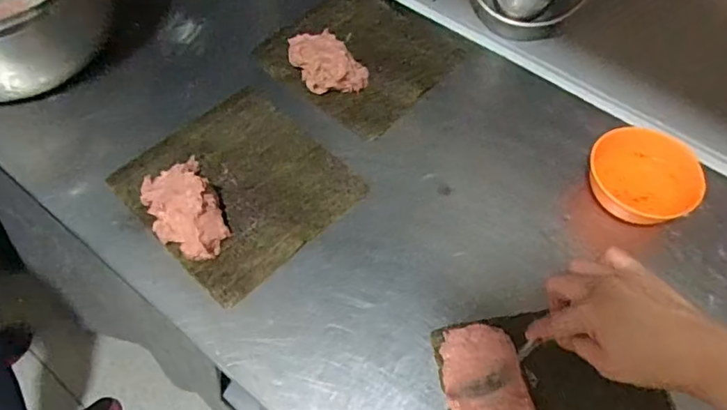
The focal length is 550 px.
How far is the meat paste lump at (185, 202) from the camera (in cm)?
52.6
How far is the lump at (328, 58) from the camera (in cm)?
64.5
